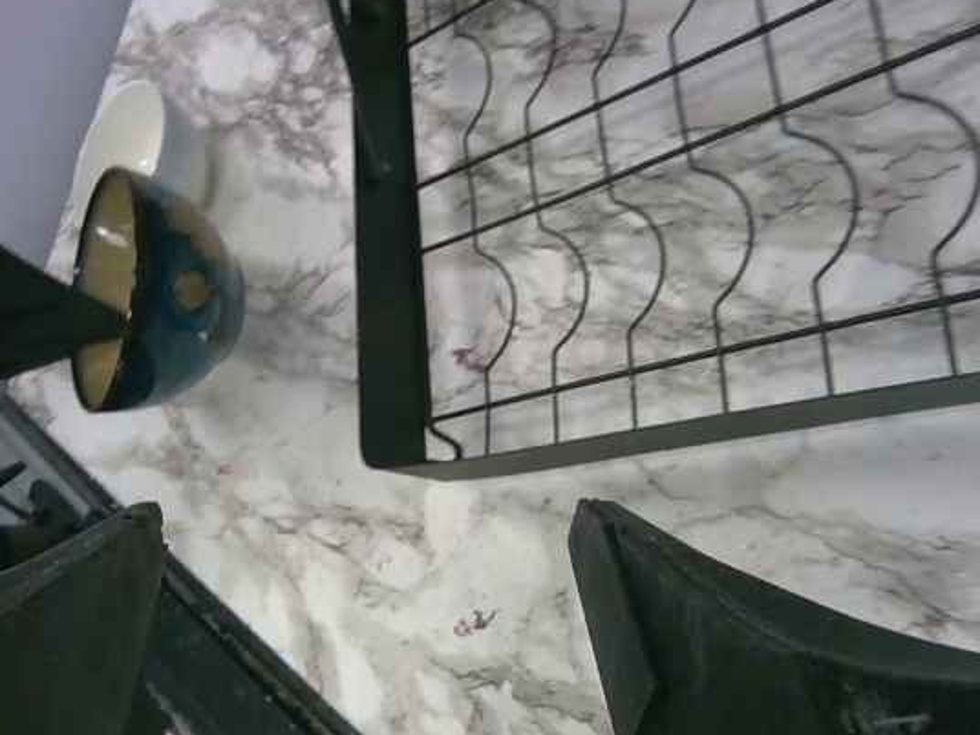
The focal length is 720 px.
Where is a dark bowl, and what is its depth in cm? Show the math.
Pixel: (152, 260)
Endpoints: (156, 402), (161, 187)
Size in the image = √((161 - 156)² + (402 - 187)²) = 215 px
True size ≈ 10.1 cm
Distance from the camera = focal length · true size / size in the image = 720 · 10.1 / 215 = 33.8 cm
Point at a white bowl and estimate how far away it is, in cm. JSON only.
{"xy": [141, 132], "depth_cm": 54.3}
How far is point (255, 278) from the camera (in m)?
0.500
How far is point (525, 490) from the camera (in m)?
0.348
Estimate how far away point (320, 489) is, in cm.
43.3
